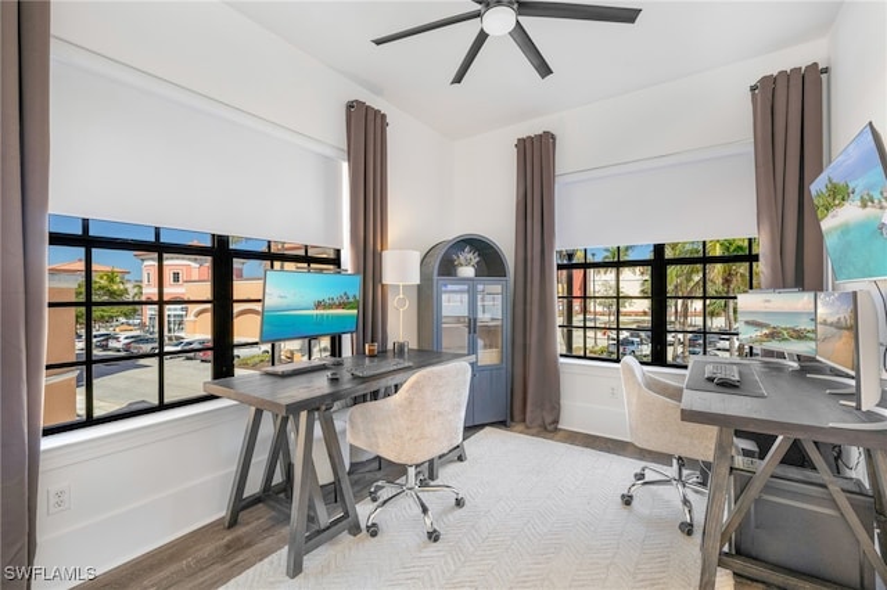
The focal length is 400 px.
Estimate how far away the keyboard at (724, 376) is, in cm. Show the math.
Edges: (704, 374), (740, 376)
True size ~ 17.5 cm
Size in pixels = sqrt((740 - 704)**2 + (376 - 374)**2) = 36 px
Depth = focal length * true size / size in pixels = 400 * 17.5 / 36 = 194.4 cm
